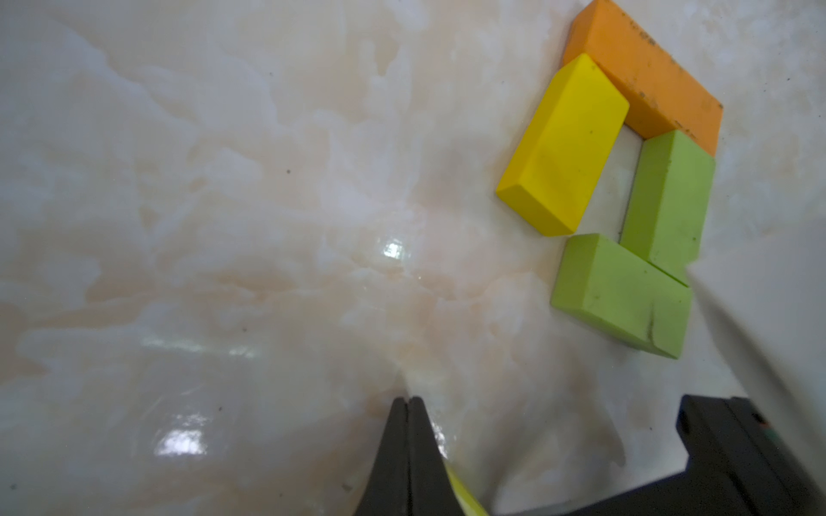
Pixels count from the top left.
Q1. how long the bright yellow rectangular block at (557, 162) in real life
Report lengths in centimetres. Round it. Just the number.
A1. 6

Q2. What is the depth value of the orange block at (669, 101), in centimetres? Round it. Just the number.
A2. 13

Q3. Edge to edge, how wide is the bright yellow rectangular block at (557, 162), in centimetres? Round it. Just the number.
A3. 3

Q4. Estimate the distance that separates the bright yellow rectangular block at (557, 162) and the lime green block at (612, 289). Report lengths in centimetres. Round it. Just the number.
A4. 5

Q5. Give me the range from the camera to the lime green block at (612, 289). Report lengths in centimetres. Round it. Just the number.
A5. 11

